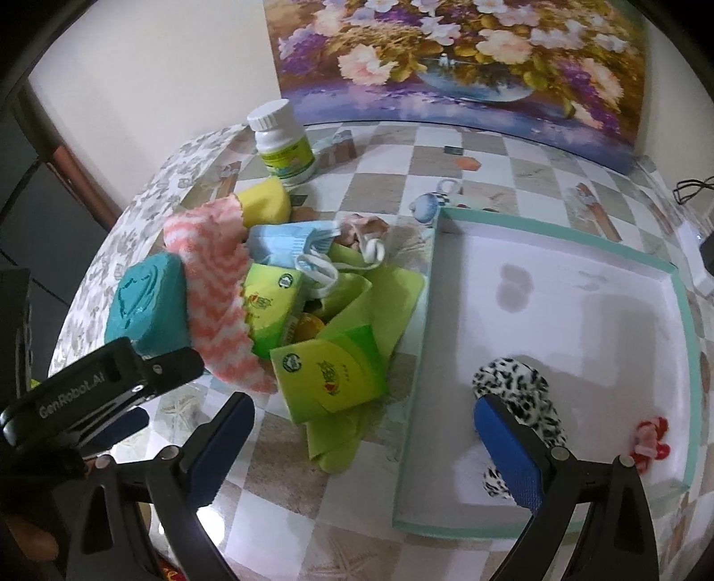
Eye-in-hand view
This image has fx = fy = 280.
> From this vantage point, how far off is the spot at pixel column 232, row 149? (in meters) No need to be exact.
0.36
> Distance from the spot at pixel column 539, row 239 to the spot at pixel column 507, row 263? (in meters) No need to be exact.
0.04
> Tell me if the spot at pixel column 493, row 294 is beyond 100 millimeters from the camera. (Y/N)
Y
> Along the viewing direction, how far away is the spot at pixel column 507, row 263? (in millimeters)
209
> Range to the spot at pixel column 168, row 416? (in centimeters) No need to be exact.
20
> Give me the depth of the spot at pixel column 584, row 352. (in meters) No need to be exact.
0.16
